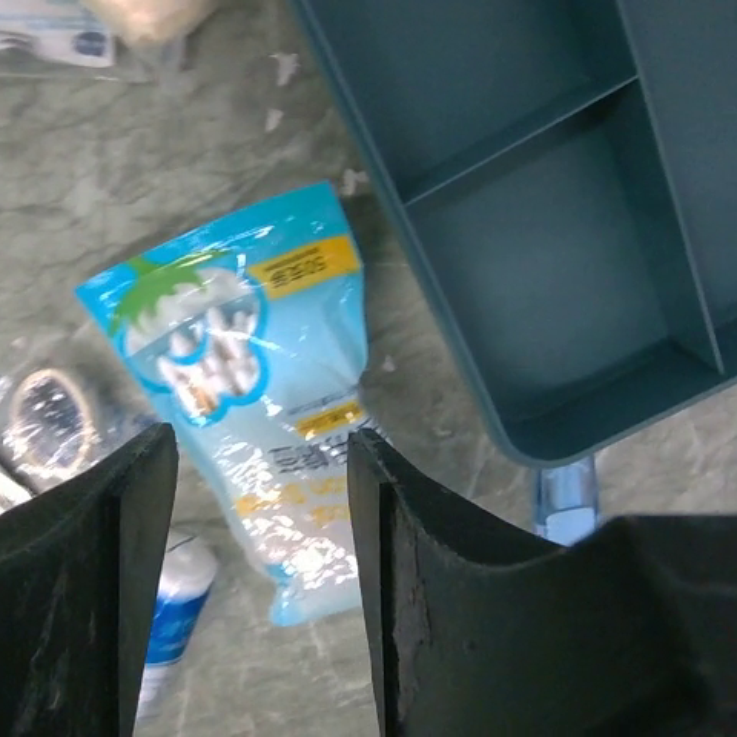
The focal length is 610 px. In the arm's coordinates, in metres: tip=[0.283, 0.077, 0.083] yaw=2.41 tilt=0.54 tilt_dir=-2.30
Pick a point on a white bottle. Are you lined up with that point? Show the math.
White bottle: pixel (189, 568)
Spot straight below the gripper: (275, 369)
Offset right in the picture ≈ -0.031 m
Offset up in the picture ≈ -0.082 m
Picture right, in the arm's axes = (cos(yaw), sin(yaw)) = (cos(2.41), sin(2.41)) = (-0.744, 0.668)
Picture up, in the arm's axes = (-sin(yaw), cos(yaw)) = (-0.668, -0.744)
Move = offset right × picture right + offset up × picture up = -0.031 × (-0.744, 0.668) + (-0.082) × (-0.668, -0.744) = (0.078, 0.040) m
New position = tip + move = (0.283, 0.077) + (0.078, 0.040) = (0.361, 0.117) m
Length of the move = √(0.078² + 0.040²) = 0.088 m
Lined up (within 0.02 m)? 0.088 ≥ 0.02, so no
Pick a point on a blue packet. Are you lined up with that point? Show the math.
Blue packet: pixel (234, 321)
Spot straight below the gripper: (275, 369)
Offset right in the picture ≈ -0.013 m
Offset up in the picture ≈ 0.013 m
Picture right, in the arm's axes = (cos(yaw), sin(yaw)) = (cos(2.41), sin(2.41)) = (-0.744, 0.668)
Picture up, in the arm's axes = (-sin(yaw), cos(yaw)) = (-0.668, -0.744)
Move = offset right × picture right + offset up × picture up = -0.013 × (-0.744, 0.668) + 0.013 × (-0.668, -0.744) = (0.001, -0.018) m
New position = tip + move = (0.283, 0.077) + (0.001, -0.018) = (0.284, 0.059) m
Length of the move = √(0.001² + (-0.018)²) = 0.018 m
Lined up (within 0.02 m)? 0.018 < 0.02, so yes
